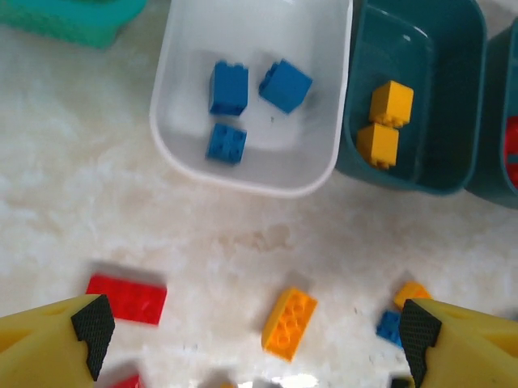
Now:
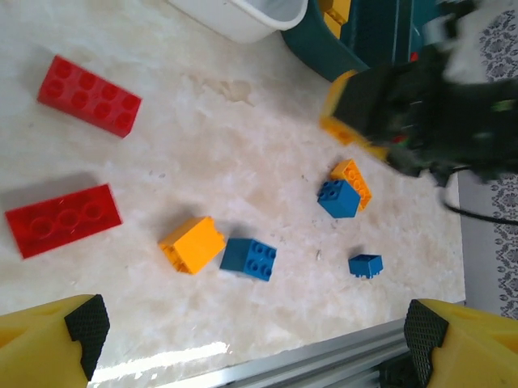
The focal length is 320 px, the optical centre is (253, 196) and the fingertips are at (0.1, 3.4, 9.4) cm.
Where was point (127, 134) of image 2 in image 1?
[158, 319]
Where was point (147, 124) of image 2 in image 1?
[179, 302]
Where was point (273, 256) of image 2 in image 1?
out of view
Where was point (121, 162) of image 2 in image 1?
[156, 343]
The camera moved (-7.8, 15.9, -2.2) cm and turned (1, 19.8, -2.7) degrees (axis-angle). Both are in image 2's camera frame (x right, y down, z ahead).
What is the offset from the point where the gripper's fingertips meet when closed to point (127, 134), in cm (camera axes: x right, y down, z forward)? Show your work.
Same point in image 1: (158, 319)
Lens distortion: small
Corrected for the turn = (158, 319) rotated by (-1, -19.8, 2.7) degrees = (9, 342)
Shift in y = 342 - 134 = 208 px
Pixels from centre = 342 - 196 = 146 px
Depth = (focal length · move down - pixels from centre · move ahead) / shift = (320 · 15.9 - 146 · (-2.2)) / 208 = (5088 - (-321.2)) / 208 = 5409.2 / 208 = 26.0 cm
Right of the camera = (x - centre x) · depth / focal length = (127 - 253) · 26.0 / 320 = -10.2 cm
Down from the camera = (y - centre y) · depth / focal length = (134 - 196) · 26.0 / 320 = -5.0 cm
Offset = (right, down, depth) - fingertips = (-10.2, -5.0, 26.0) - (0.1, 3.4, 9.4) = (-10.3, -8.4, 16.6) cm
Between the fingers? no
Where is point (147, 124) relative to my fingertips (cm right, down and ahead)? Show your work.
Same point in image 1: (179, 302)
Lens distortion: small
Corrected for the turn = (179, 302) rotated by (-1, -19.8, 2.7) degrees = (39, 319)
Shift in y = 319 - 124 = 195 px
Pixels from centre = 319 - 196 = 123 px
Depth = (focal length · move down - pixels from centre · move ahead) / shift = (320 · 15.9 - 123 · (-2.2)) / 195 = (5088 - (-270.6)) / 195 = 5358.6 / 195 = 27.5 cm
Right of the camera = (x - centre x) · depth / focal length = (147 - 253) · 27.5 / 320 = -9.1 cm
Down from the camera = (y - centre y) · depth / focal length = (124 - 196) · 27.5 / 320 = -6.2 cm
Offset = (right, down, depth) - fingertips = (-9.1, -6.2, 27.5) - (0.1, 3.4, 9.4) = (-9.2, -9.6, 18.1) cm
Between the fingers? no
